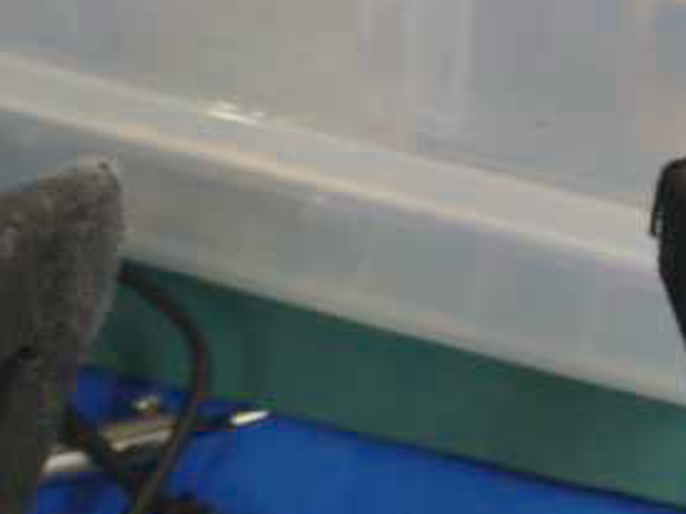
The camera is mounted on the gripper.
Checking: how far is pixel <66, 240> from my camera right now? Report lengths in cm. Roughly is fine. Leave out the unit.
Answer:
15
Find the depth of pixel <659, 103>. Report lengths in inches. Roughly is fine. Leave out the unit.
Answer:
10
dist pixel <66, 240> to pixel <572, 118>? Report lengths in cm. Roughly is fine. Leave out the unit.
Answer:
12
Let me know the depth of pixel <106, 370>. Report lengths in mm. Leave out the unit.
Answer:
340
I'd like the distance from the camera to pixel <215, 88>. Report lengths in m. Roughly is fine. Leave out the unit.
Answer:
0.27
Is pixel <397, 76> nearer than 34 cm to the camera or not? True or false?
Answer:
True
